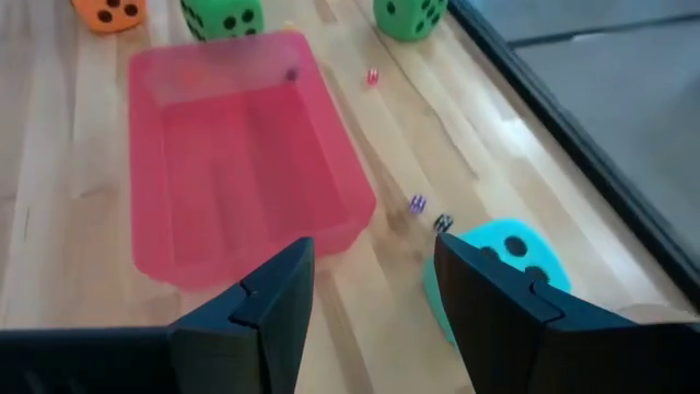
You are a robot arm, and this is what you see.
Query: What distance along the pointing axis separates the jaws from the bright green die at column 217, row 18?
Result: Around 0.367 meters.
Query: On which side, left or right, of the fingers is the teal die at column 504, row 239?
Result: Right.
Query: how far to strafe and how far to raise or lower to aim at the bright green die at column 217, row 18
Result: 0.166 meters left / 0.105 meters up.
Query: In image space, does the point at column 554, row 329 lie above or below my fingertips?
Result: Below.
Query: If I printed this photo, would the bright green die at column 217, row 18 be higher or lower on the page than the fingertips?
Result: Higher.
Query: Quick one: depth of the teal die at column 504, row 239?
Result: Around 0.266 meters.
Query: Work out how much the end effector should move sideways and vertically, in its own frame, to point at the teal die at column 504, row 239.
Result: 0.107 meters right / 0.068 meters down.
